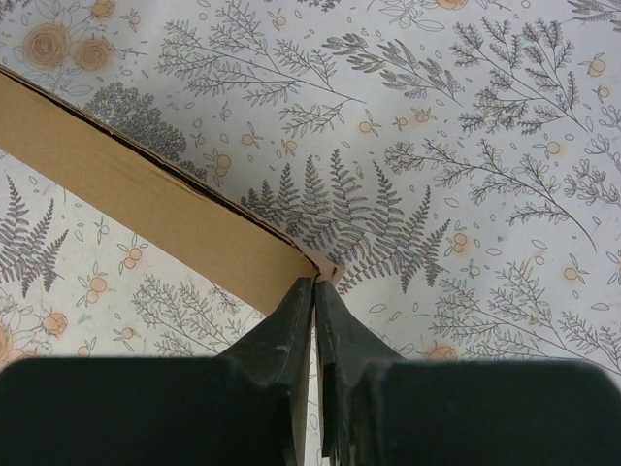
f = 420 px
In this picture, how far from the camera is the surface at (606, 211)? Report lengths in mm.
289 millimeters
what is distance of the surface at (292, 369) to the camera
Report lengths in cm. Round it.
7 centimeters
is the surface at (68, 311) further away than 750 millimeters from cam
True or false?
false
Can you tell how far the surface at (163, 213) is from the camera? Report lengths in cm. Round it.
18 centimeters
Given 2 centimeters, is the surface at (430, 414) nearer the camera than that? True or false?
false
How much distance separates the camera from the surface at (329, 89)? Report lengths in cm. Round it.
32 centimeters
